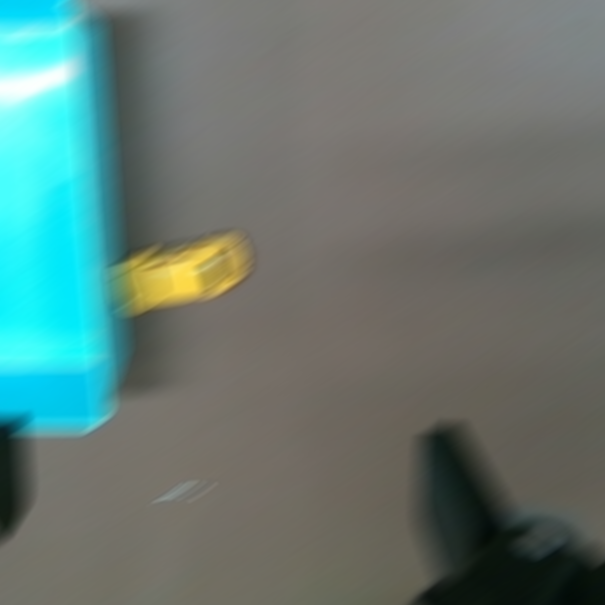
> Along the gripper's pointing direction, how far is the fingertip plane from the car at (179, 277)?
Close to 39.8 cm.
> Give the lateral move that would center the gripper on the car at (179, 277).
Around 6.2 cm to the left.
